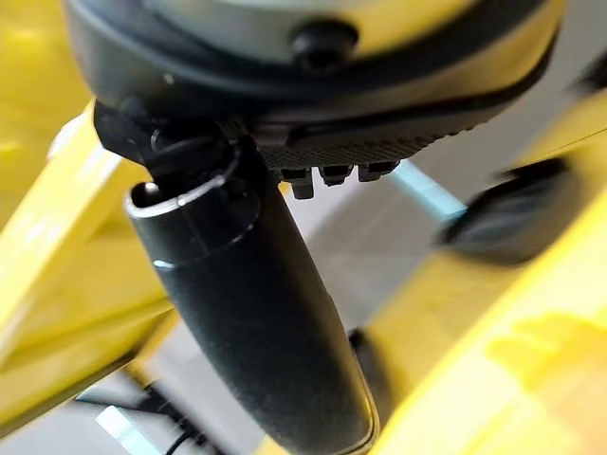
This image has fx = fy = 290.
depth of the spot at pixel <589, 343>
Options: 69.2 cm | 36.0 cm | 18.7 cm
18.7 cm
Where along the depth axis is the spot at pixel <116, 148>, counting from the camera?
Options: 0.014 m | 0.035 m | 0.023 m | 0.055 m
0.055 m
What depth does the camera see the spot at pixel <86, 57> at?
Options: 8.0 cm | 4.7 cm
4.7 cm
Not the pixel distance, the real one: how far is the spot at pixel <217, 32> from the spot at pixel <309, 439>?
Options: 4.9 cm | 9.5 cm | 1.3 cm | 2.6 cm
9.5 cm
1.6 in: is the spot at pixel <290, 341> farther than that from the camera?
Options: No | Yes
Yes
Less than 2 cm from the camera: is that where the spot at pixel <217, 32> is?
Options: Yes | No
No
